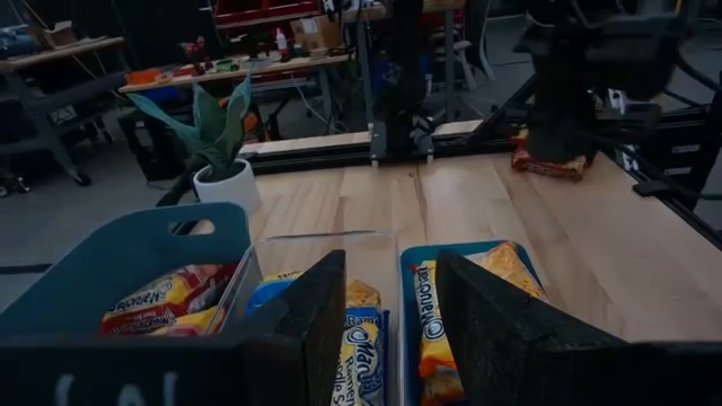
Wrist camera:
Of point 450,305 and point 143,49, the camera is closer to point 450,305.
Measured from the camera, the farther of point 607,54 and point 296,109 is point 296,109.
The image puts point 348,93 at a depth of 11.1 ft.
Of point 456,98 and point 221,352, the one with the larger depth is point 456,98.
